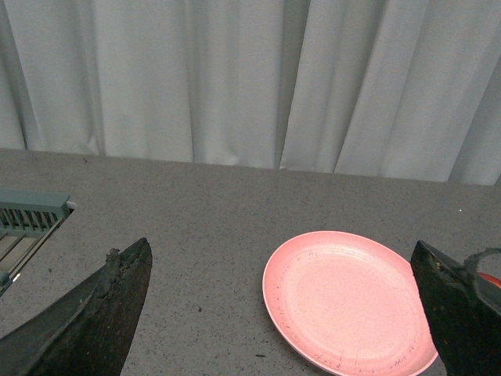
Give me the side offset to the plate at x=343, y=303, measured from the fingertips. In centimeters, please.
11.4 cm to the right
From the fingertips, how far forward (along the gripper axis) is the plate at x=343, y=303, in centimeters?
20.6 cm
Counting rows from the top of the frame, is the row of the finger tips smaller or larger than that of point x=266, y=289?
smaller
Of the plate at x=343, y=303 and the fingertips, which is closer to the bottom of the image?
the plate at x=343, y=303
